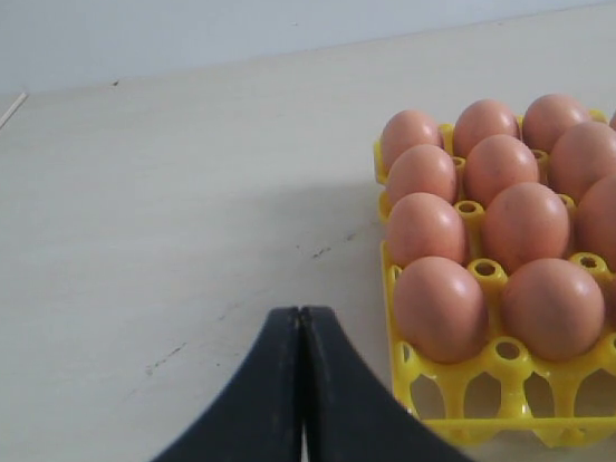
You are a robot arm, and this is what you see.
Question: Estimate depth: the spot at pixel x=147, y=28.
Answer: 61.8 cm

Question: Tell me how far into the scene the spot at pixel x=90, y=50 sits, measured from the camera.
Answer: 63.4 cm

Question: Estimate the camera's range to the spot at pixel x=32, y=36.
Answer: 62.2 cm

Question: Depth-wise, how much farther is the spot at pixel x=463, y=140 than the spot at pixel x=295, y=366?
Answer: 25.0 cm

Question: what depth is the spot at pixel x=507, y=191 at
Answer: 27.5 cm

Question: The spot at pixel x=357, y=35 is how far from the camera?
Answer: 63.6 cm

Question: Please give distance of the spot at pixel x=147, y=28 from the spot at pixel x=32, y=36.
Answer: 13.4 cm

